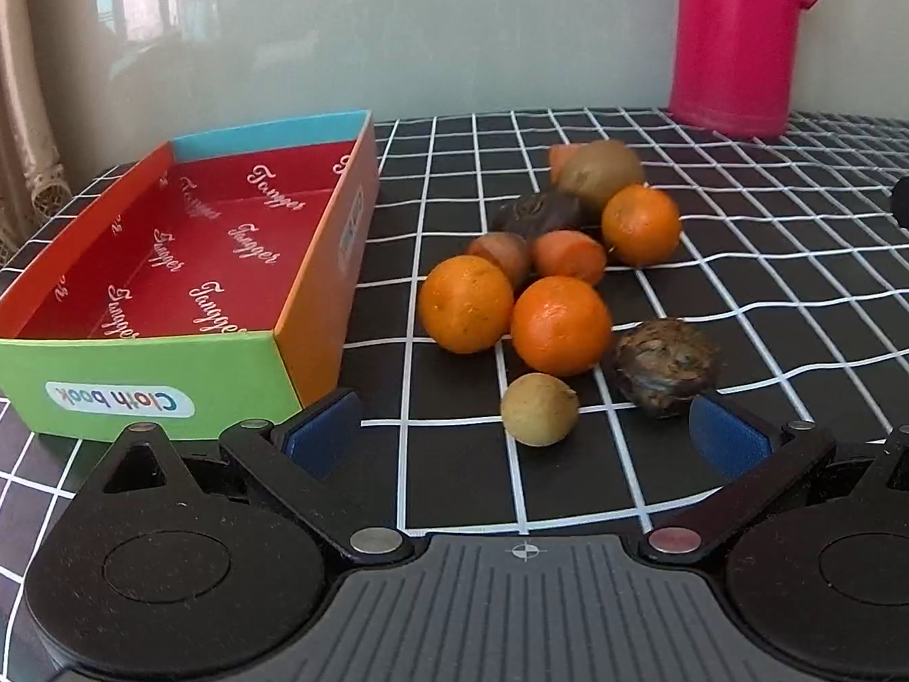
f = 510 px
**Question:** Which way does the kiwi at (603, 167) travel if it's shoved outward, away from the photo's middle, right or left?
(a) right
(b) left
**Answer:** a

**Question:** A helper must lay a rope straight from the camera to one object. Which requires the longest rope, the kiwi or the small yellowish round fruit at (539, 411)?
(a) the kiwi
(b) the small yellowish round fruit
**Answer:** a

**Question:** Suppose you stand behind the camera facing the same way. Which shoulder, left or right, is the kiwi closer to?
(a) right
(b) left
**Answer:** a

